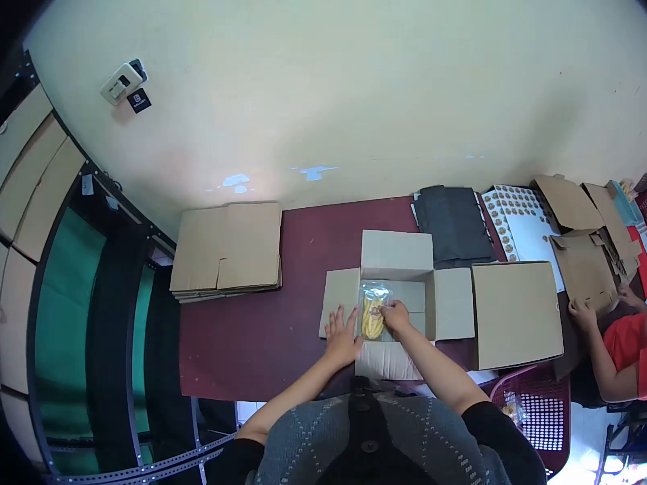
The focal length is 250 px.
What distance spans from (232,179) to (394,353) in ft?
2.302

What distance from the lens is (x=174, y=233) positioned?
2.693 ft

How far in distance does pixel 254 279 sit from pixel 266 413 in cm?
39.2

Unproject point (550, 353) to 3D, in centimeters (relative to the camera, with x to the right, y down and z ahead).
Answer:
(63.1, 31.7, 41.9)

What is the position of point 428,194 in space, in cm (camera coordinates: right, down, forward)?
(38.2, -18.1, 84.2)

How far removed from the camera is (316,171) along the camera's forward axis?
2.539 feet

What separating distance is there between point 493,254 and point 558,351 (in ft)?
1.344

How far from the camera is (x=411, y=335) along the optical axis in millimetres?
498

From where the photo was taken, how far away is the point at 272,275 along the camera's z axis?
27.05 inches

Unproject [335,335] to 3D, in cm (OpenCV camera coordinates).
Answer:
(2.6, 21.6, 55.2)

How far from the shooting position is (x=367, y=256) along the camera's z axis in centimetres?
65.8

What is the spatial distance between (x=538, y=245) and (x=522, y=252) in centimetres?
10.8

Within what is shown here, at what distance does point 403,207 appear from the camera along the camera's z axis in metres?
0.851

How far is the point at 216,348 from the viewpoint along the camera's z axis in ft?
2.236

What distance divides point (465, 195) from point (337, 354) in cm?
71.4

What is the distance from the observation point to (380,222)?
823 mm

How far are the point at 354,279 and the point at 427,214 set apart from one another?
1.245ft

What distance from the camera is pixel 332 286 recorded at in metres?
0.662
